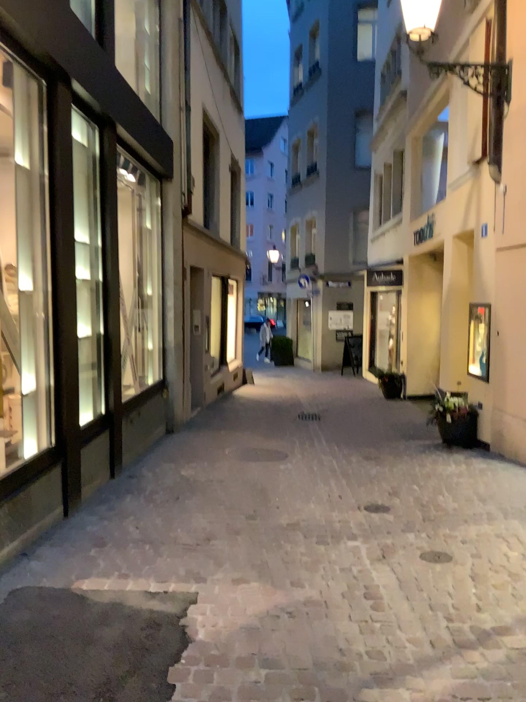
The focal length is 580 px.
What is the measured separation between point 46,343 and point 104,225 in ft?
4.85

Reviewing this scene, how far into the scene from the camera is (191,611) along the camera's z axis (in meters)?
2.75

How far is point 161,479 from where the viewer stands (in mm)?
4926

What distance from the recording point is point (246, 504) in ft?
14.3

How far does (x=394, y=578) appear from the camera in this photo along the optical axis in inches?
125

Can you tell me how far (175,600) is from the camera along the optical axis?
2846 millimetres

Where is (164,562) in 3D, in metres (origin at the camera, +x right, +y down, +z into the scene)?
(-0.56, 1.25, 3.31)

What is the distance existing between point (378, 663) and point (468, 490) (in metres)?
2.50

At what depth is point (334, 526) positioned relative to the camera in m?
3.96

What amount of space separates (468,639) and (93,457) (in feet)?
10.6

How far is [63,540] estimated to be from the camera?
3.58 m

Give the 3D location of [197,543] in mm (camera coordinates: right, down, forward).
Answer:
(-401, 1237, 3602)

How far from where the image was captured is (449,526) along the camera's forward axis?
13.0 ft

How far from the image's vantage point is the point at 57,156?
3893 millimetres

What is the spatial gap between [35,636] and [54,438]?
1.70 metres

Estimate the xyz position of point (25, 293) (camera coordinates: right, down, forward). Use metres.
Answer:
(-1.58, -0.33, 3.88)

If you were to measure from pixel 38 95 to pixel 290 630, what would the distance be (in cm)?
347
